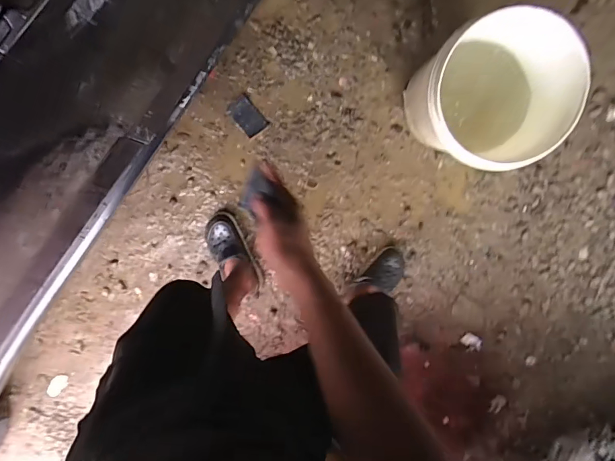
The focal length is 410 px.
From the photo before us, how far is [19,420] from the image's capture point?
1279 millimetres

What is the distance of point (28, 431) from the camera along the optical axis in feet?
4.246

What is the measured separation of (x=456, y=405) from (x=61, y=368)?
122.1 cm

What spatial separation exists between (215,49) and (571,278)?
1.161 meters

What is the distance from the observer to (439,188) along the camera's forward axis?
1.174 meters

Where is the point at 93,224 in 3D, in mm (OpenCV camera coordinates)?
(-448, -12, 864)

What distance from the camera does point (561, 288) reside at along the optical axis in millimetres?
1223

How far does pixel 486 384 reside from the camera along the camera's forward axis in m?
1.283

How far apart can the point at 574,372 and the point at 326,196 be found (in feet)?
3.119

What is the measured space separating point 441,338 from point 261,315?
1.833ft

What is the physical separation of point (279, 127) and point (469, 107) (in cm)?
49.1

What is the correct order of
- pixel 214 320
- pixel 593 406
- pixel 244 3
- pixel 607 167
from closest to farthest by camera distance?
pixel 214 320 < pixel 244 3 < pixel 607 167 < pixel 593 406

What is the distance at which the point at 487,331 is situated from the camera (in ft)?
4.088

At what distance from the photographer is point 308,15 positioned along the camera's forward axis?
1.079 metres

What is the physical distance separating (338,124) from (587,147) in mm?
692

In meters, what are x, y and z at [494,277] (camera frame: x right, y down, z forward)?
(0.556, 0.139, 1.222)

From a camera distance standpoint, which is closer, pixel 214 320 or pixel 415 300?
pixel 214 320

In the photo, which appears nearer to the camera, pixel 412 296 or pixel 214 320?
pixel 214 320

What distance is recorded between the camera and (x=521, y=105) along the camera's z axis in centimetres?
91.3

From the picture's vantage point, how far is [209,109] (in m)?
1.124

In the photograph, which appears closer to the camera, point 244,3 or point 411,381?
point 244,3

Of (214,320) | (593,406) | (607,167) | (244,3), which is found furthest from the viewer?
(593,406)

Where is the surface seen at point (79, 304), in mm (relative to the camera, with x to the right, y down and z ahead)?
(-671, 216, 1222)
